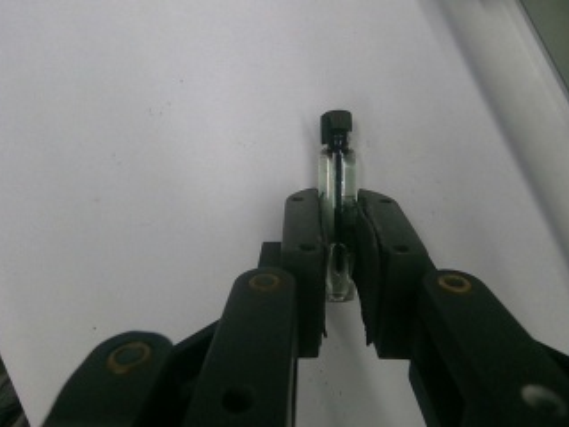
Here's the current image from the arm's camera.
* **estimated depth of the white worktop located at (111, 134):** 4.6 inches.
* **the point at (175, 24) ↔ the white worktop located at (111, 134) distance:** 1.5 inches.
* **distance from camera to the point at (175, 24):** 4.6 inches.
